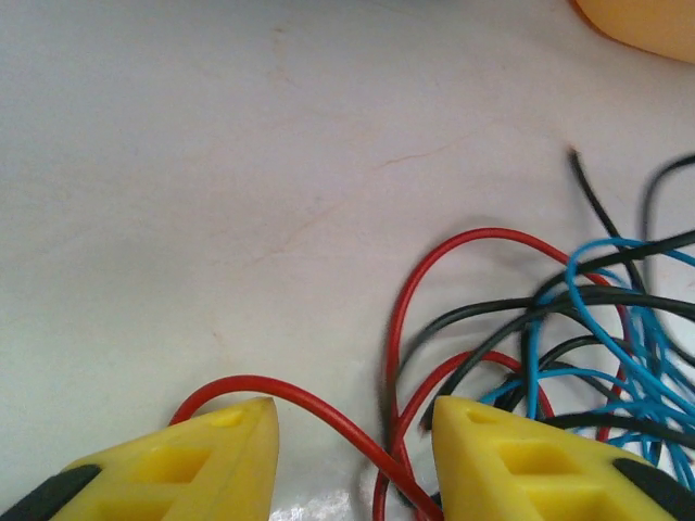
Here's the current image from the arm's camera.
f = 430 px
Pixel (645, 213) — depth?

18.4 cm

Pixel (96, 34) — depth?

9.0 cm

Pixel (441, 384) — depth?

12.6 cm

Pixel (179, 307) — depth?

9.5 cm

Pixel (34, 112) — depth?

8.5 cm

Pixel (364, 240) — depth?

11.8 cm

